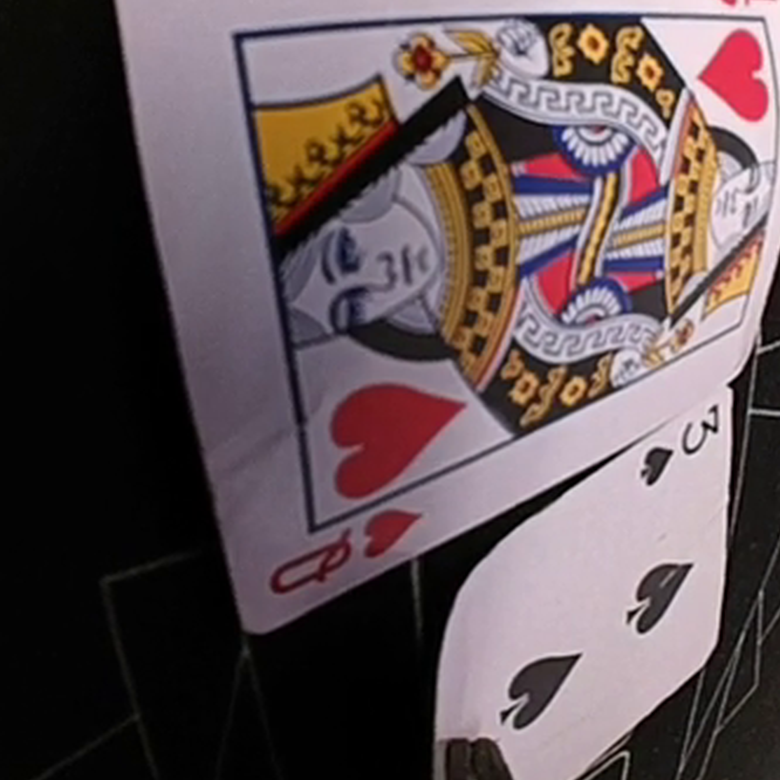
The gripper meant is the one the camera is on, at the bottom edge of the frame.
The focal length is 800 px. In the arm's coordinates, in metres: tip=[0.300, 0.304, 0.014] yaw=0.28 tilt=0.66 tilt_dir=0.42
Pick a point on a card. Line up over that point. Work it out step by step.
Card: at (471, 169)
Going straight down, the gripper lands at: (445, 771)
Offset right in the image ≈ 0.002 m
Offset up in the image ≈ 0.073 m
Image right, in the arm's axes = (cos(yaw), sin(yaw)) = (cos(0.28), sin(0.28)) = (0.961, 0.276)
Image up, in the arm's axes = (-sin(yaw), cos(yaw)) = (-0.276, 0.961)
Move = offset right × image right + offset up × image up = 0.002 × (0.961, 0.276) + 0.073 × (-0.276, 0.961) = (-0.018, 0.071) m
Target = tip + move = (0.300, 0.304) + (-0.018, 0.071) = (0.282, 0.375) m
Length of the move = √((-0.018)² + 0.071²) = 0.073 m
Lined up already (within 0.02 m)? 0.073 ≥ 0.02, so no
